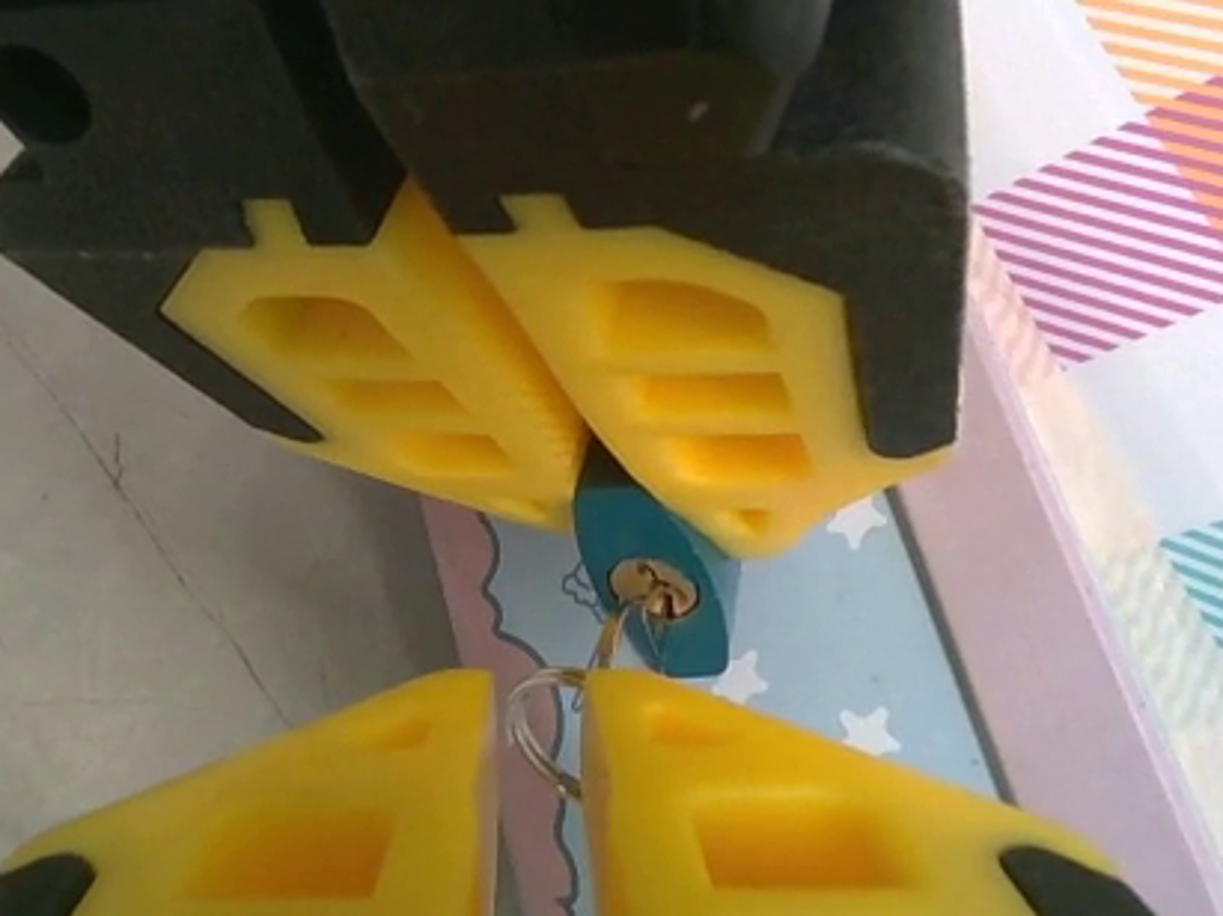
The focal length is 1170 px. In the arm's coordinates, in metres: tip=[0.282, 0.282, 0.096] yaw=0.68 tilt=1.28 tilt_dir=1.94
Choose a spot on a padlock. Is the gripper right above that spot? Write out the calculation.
Padlock: pixel (662, 551)
Spot straight below the gripper: (47, 904)
Offset right in the picture ≈ 0.008 m
Offset up in the picture ≈ 0.016 m
Picture right, in the arm's axes = (cos(yaw), sin(yaw)) = (cos(0.68), sin(0.68)) = (0.778, 0.629)
Picture up, in the arm's axes = (-sin(yaw), cos(yaw)) = (-0.629, 0.778)
Move = offset right × picture right + offset up × picture up = 0.008 × (0.778, 0.629) + 0.016 × (-0.629, 0.778) = (-0.004, 0.017) m
New position = tip + move = (0.282, 0.282) + (-0.004, 0.017) = (0.278, 0.299) m
Length of the move = √((-0.004)² + 0.017²) = 0.017 m
Lined up (within 0.02 m)? 0.017 < 0.02, so yes
